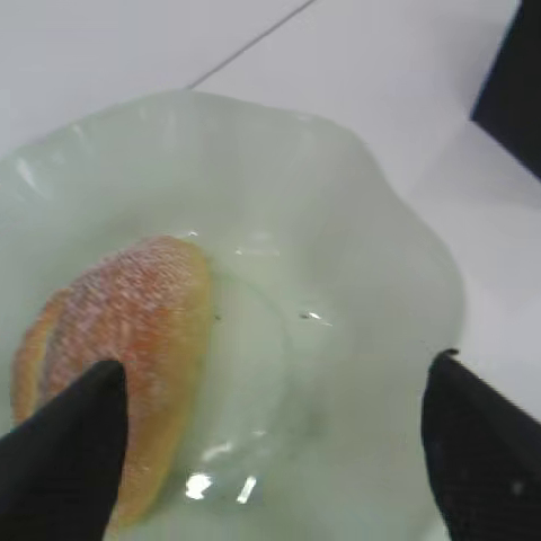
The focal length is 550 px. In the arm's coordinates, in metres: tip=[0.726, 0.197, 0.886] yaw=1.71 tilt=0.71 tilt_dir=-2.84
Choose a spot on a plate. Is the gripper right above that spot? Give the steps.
Plate: pixel (353, 283)
Going straight down, the gripper lands at: (307, 419)
Offset right in the image ≈ 0.021 m
Offset up in the image ≈ 0.058 m
Image right, in the arm's axes = (cos(yaw), sin(yaw)) = (cos(1.71), sin(1.71)) = (-0.139, 0.990)
Image up, in the arm's axes = (-sin(yaw), cos(yaw)) = (-0.990, -0.139)
Move = offset right × image right + offset up × image up = 0.021 × (-0.139, 0.990) + 0.058 × (-0.990, -0.139) = (-0.060, 0.013) m
Target = tip + move = (0.726, 0.197) + (-0.060, 0.013) = (0.666, 0.210) m
Length of the move = √((-0.060)² + 0.013²) = 0.061 m
Lined up (within 0.02 m)? 0.061 ≥ 0.02, so no
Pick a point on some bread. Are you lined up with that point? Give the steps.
Bread: pixel (150, 361)
Going straight down, the gripper lands at: (307, 419)
Offset right in the image ≈ -0.050 m
Offset up in the image ≈ 0.016 m
Image right, in the arm's axes = (cos(yaw), sin(yaw)) = (cos(1.71), sin(1.71)) = (-0.139, 0.990)
Image up, in the arm's axes = (-sin(yaw), cos(yaw)) = (-0.990, -0.139)
Move = offset right × image right + offset up × image up = -0.050 × (-0.139, 0.990) + 0.016 × (-0.990, -0.139) = (-0.009, -0.052) m
Target = tip + move = (0.726, 0.197) + (-0.009, -0.052) = (0.717, 0.145) m
Length of the move = √((-0.009)² + (-0.052)²) = 0.053 m
Lined up (within 0.02 m)? 0.053 ≥ 0.02, so no
